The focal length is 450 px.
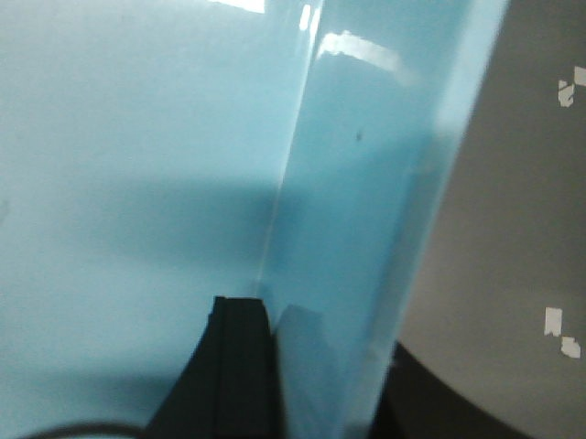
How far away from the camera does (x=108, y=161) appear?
0.140 metres

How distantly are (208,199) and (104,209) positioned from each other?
0.106ft

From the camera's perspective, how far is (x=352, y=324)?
7.1cm

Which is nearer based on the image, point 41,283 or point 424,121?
point 424,121

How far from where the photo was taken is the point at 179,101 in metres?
0.141

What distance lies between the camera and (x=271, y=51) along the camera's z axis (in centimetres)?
13.8

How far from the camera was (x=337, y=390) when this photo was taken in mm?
69

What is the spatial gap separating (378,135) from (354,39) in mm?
36

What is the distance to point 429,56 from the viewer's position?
0.063m

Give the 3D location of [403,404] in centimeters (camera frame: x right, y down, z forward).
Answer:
(1.8, 3.1, 7.0)

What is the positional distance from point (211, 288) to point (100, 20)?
0.297 feet

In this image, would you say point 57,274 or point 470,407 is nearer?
point 470,407

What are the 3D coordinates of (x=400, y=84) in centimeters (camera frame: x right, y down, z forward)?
(1.8, -1.9, 7.2)

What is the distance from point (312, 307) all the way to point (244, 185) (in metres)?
0.070

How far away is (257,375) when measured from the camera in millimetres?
82

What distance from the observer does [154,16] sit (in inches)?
5.26

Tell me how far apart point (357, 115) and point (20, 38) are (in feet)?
0.345

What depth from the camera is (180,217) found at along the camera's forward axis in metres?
0.148

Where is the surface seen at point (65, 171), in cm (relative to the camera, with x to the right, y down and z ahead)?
(-6.9, -1.0, 14.0)

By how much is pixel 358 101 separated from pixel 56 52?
0.316 ft

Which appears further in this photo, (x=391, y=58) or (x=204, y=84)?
(x=204, y=84)
